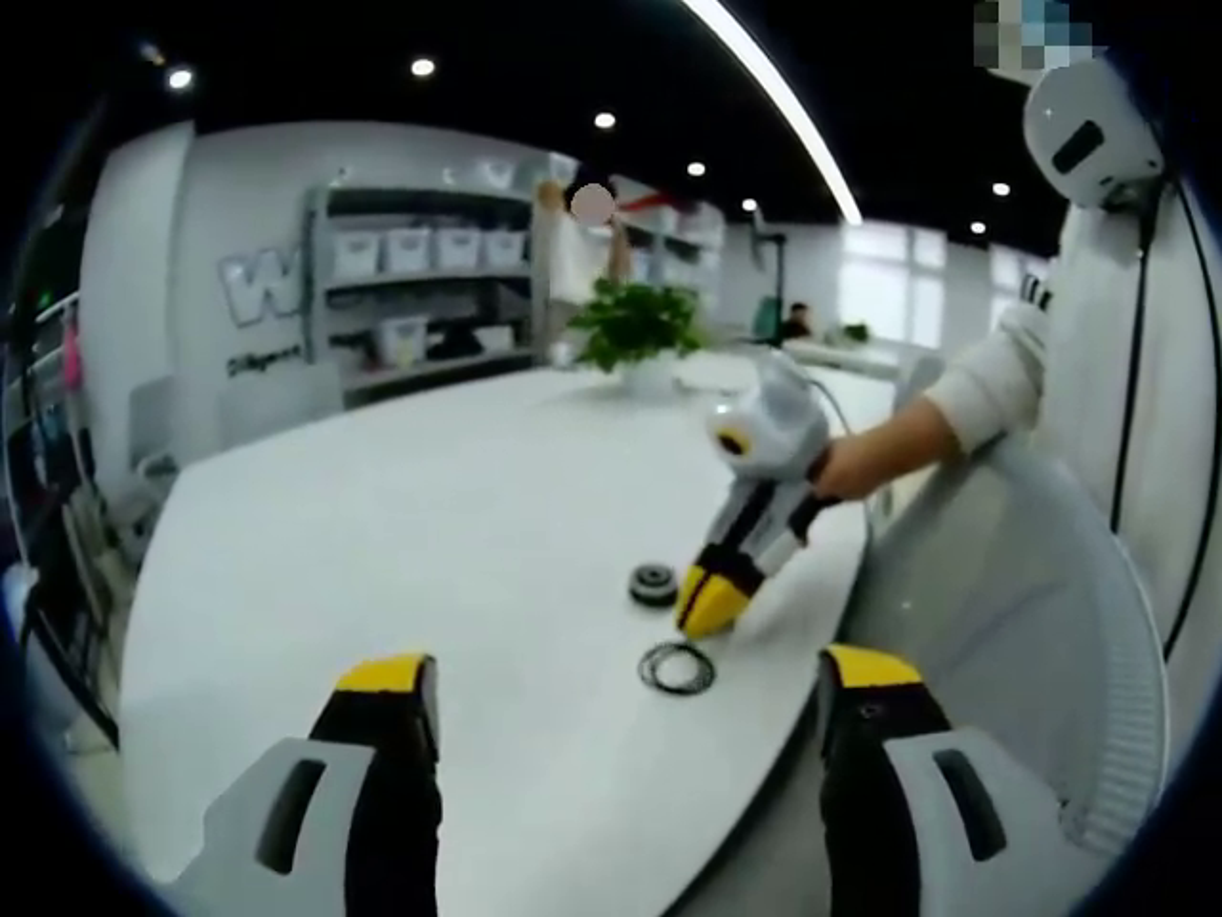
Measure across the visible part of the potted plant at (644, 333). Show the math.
Actual span ≈ 27.1 cm
Edges: (590, 303), (685, 356)
Span in the image = √((685 − 590)² + (356 − 303)²) = 109 px
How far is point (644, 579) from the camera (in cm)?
32.8
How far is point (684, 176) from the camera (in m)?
3.890
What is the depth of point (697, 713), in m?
0.224
